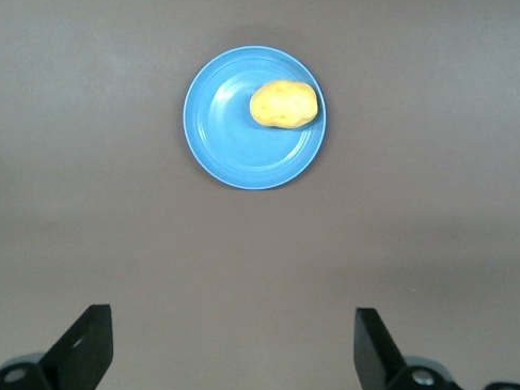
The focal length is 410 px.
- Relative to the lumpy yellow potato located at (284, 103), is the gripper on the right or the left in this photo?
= left
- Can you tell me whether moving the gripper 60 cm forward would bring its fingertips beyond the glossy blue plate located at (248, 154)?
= yes
